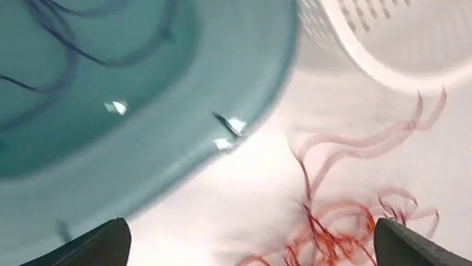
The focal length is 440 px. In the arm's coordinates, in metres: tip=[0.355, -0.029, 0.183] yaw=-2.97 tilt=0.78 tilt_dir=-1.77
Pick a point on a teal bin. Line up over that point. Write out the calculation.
Teal bin: pixel (90, 45)
Where the gripper would land: (175, 184)
Error right in the picture ≈ -0.039 m
Error up in the picture ≈ 0.081 m
Picture right, in the arm's axes = (cos(yaw), sin(yaw)) = (cos(-2.97), sin(-2.97)) = (-0.985, -0.171)
Picture up, in the arm's axes = (-sin(yaw), cos(yaw)) = (0.171, -0.985)
Move = error right * picture right + error up * picture up = -0.039 * (-0.985, -0.171) + 0.081 * (0.171, -0.985) = (0.052, -0.073) m
Target = tip + move = (0.355, -0.029) + (0.052, -0.073) = (0.407, -0.102) m
Distance to move = sqrt(0.052^2 + (-0.073)^2) = 0.090 m
Already lined up (within 0.02 m)? 0.090 >= 0.02, so no
